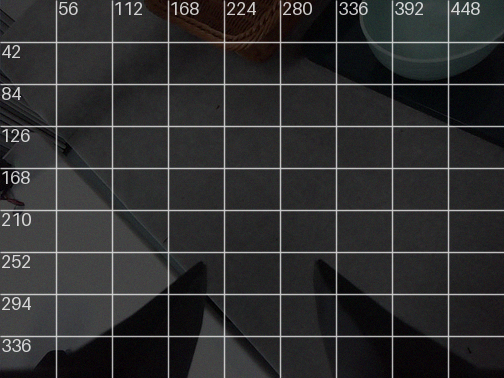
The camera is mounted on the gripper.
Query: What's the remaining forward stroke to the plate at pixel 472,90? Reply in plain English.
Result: 21.4 centimeters.
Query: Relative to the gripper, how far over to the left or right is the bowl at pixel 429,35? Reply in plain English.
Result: Close to 16.2 centimeters to the right.
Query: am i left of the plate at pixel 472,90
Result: Yes
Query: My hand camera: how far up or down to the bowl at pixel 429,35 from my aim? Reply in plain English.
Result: Nudge it 8.4 centimeters up.
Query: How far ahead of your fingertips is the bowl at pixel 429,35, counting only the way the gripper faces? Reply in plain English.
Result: Still 26.3 centimeters.
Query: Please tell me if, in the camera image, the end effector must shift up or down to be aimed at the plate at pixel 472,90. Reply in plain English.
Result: Move up in the image.
